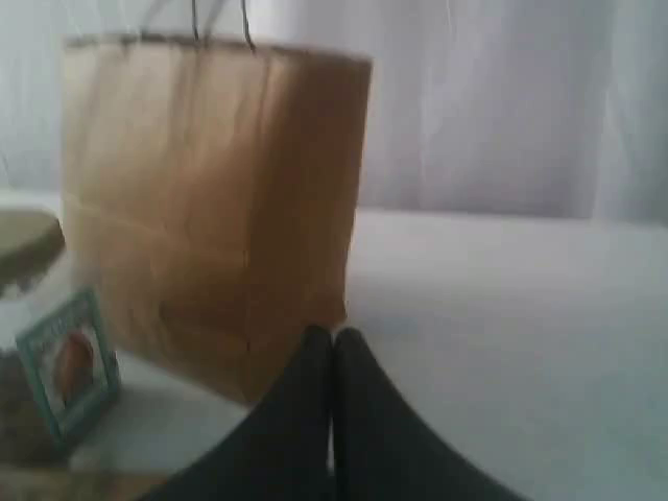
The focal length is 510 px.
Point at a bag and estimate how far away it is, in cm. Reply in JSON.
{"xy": [209, 198], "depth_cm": 34.3}
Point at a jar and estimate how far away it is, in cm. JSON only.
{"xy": [23, 232], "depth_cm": 28.6}
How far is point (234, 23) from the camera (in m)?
0.740
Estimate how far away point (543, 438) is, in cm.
34.7
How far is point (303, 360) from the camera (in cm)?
9.7
